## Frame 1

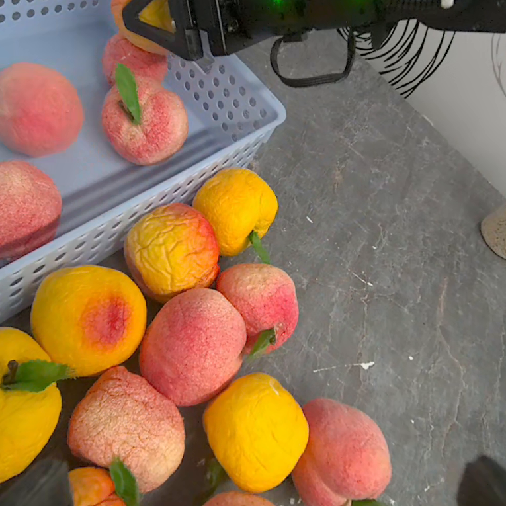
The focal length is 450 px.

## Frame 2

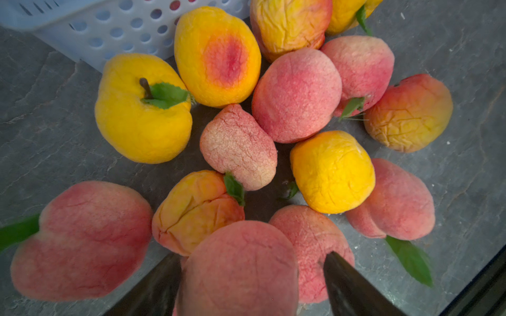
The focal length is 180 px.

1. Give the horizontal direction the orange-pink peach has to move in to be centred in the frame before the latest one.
right
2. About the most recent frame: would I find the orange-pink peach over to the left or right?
right
